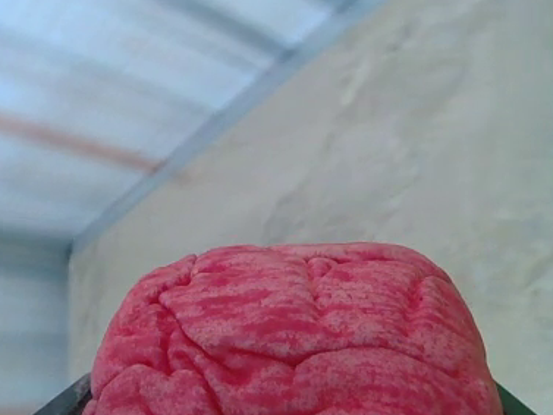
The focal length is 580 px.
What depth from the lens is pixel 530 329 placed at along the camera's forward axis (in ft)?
1.124

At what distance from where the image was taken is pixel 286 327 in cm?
8.2

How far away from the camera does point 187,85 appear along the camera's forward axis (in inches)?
24.74

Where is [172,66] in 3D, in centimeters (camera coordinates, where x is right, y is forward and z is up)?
(-10.8, 59.9, 14.6)

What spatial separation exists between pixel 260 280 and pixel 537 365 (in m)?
0.301

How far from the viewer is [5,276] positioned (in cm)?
89.4

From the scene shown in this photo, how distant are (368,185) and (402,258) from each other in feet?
1.204

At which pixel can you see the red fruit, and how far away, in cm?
[294,405], 7.4 cm

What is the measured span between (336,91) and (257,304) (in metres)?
0.443

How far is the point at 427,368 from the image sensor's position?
0.250ft

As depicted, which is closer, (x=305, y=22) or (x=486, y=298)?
(x=486, y=298)

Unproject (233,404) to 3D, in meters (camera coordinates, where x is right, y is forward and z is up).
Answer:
(-0.006, 0.075, -0.026)

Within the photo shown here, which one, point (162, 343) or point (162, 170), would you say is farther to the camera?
point (162, 170)

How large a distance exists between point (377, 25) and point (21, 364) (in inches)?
27.99

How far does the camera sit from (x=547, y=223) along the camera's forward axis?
347 mm

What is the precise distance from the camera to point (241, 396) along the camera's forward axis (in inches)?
2.97

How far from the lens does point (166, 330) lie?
0.086 meters

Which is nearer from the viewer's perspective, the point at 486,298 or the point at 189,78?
the point at 486,298
